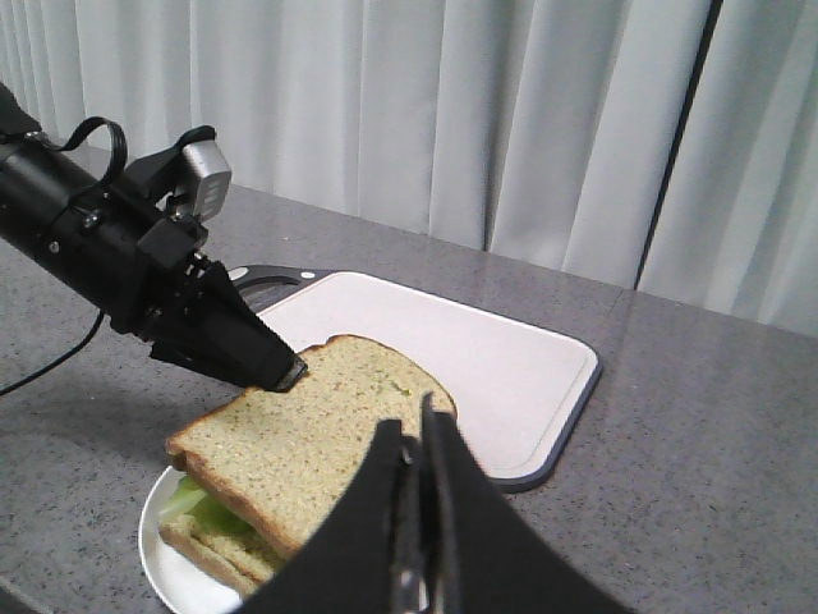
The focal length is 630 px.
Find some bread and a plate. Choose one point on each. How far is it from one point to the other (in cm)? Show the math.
Bread: at (276, 454), depth ≈ 33.3 cm
Plate: at (188, 591), depth ≈ 32.6 cm
Offset in the image plane ≈ 8.0 cm
Depth offset = 33.3 - 32.6 = 0.7 cm
Distance = sqrt(offset in the image plane^2 + depth offset^2) = sqrt(8.0^2 + 0.7^2) = 8.0 cm
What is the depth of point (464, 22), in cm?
73.4
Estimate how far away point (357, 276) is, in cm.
70.4
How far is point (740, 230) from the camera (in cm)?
69.7
